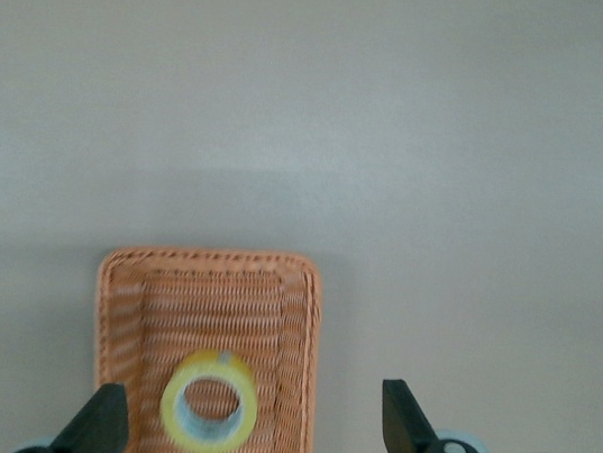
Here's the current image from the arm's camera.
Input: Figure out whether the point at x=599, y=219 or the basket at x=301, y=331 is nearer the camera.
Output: basket at x=301, y=331
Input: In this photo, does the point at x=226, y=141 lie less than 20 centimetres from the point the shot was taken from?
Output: No
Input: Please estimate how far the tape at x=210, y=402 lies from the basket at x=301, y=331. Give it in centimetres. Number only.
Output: 15.9
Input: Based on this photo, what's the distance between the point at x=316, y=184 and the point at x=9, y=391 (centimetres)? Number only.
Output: 44.6
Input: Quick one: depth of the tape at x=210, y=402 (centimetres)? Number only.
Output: 53.7
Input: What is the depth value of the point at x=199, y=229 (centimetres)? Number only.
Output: 52.2
